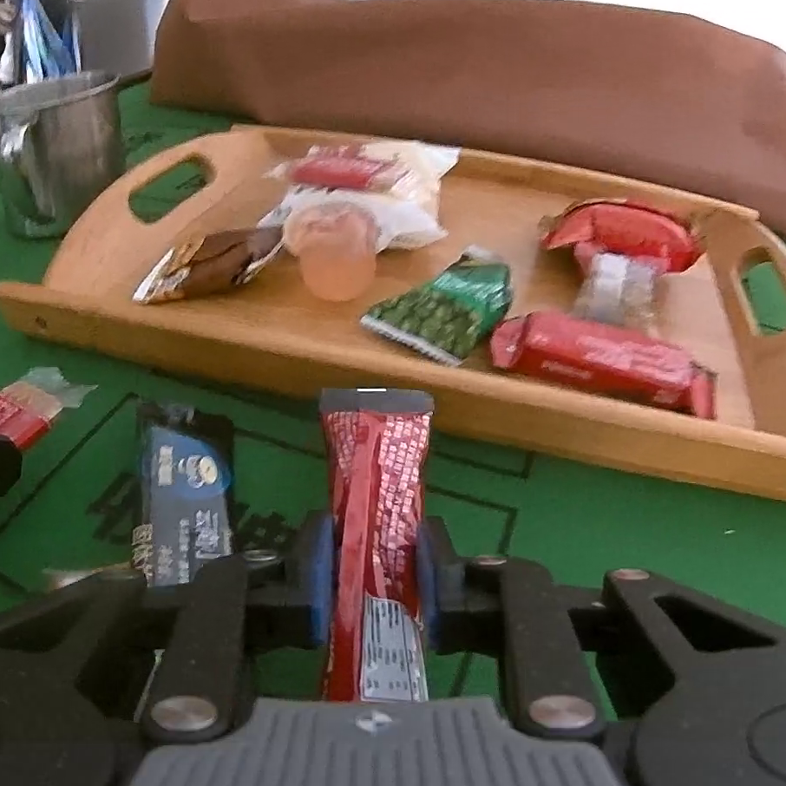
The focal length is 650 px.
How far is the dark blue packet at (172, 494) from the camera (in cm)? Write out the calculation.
Real span ≈ 2.9 cm
Opposite edges: (140, 494), (231, 494)
Apparent span = 231 - 140 = 91 px
Depth = focal length * real span / apparent span = 650 * 2.9 / 91 = 20.7 cm
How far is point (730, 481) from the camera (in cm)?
20.6
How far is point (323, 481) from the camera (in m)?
0.218
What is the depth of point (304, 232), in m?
0.277
